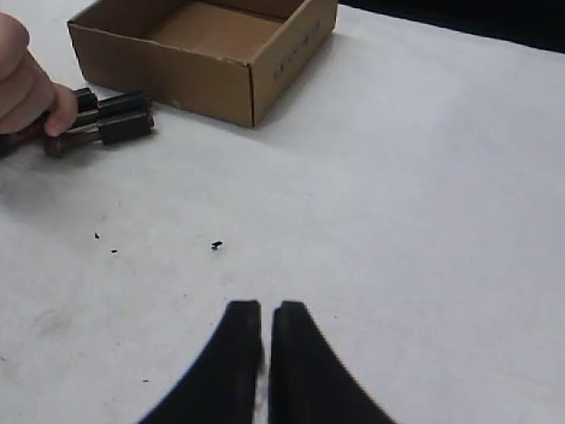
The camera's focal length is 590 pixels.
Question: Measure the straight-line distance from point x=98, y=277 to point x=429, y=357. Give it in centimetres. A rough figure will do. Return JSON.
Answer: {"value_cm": 18}

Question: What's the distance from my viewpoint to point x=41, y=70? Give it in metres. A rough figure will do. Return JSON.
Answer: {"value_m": 0.37}

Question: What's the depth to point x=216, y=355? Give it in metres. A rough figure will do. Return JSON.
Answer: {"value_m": 0.09}

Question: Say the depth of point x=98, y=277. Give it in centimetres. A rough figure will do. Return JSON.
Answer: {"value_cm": 33}

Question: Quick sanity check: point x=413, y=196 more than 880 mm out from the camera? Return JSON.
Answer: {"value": false}

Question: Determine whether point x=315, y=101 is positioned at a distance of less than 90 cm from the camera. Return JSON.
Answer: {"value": true}

